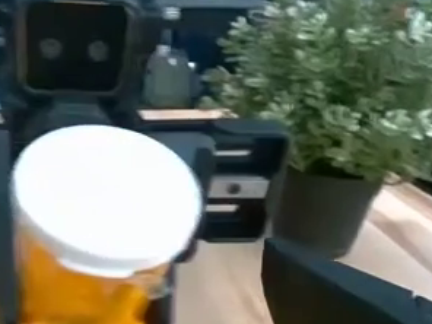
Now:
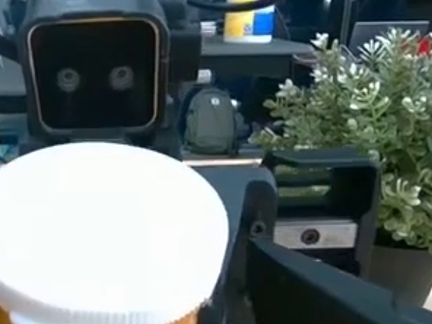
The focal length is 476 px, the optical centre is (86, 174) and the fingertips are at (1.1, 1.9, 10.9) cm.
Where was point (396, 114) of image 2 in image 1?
[340, 46]
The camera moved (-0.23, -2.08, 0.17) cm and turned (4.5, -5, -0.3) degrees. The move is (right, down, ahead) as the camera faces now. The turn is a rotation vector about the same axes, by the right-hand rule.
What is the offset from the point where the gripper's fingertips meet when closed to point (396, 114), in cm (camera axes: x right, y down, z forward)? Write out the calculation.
Match in image 1: (340, 46)
Lens distortion: small
Corrected for the turn = (340, 46) rotated by (-4.5, 5, 0.3) degrees = (391, 81)
Parallax in y = 81 - 114 = -33 px
Pixels from centre = 81 - 174 = -93 px
Depth = (focal length * move down - pixels from centre * move ahead) / parallax = (476 * (-2.08) - (-93) * 0.17) / (-33) = (-990.08 - (-15.81)) / (-33) = -974.27 / (-33) = 29.5 cm
Right of the camera ≈ 19.4 cm
Down from the camera ≈ -3.8 cm
Offset = (right, down, depth) - fingertips = (19.4, -3.8, 29.5) - (1.1, 1.9, 10.9) = (18.3, -5.7, 18.6) cm
Between the fingers? no
